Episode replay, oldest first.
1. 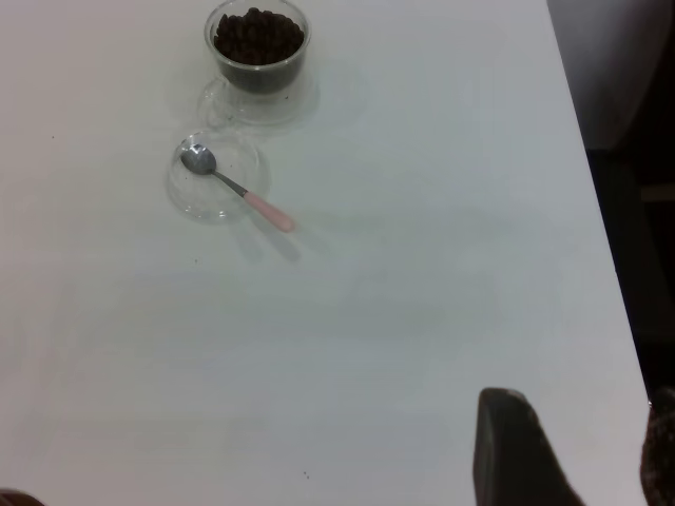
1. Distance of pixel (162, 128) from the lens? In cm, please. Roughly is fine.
57 cm, roughly.
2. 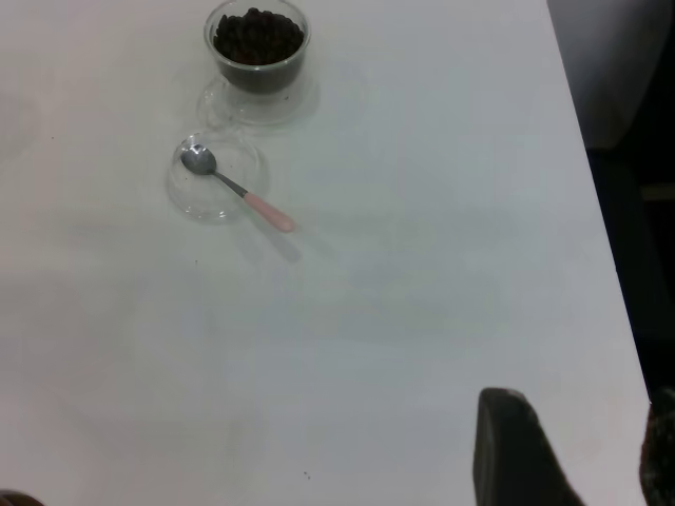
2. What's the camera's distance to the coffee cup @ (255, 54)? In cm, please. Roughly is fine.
54 cm or so.
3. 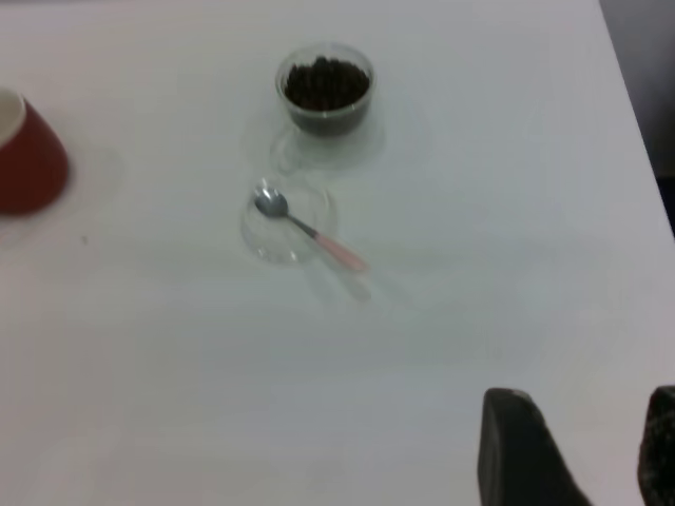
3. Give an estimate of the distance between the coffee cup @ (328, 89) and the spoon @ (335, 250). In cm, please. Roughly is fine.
Approximately 14 cm.
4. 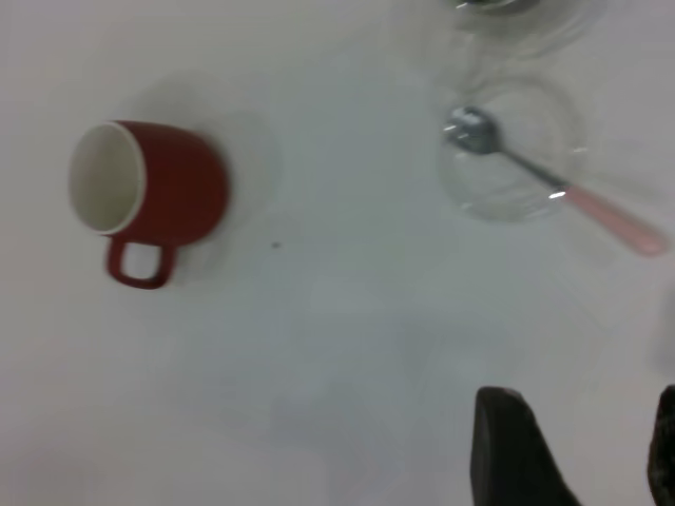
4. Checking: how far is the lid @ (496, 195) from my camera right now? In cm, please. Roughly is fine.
Around 40 cm.
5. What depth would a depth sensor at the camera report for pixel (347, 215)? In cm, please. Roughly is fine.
Pixel (347, 215) sits about 45 cm away.
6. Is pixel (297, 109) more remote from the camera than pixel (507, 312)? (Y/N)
Y
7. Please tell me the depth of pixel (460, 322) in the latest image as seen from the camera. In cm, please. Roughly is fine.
The camera is 41 cm from pixel (460, 322) in the latest image.
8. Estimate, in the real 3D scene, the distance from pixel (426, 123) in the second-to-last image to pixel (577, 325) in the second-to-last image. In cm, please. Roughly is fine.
Estimated: 24 cm.
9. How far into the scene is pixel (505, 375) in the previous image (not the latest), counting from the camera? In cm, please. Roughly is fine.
Depth: 49 cm.
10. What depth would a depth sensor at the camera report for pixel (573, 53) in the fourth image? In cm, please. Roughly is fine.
The camera is 38 cm from pixel (573, 53) in the fourth image.
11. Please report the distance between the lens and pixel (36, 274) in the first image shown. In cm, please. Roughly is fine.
50 cm.
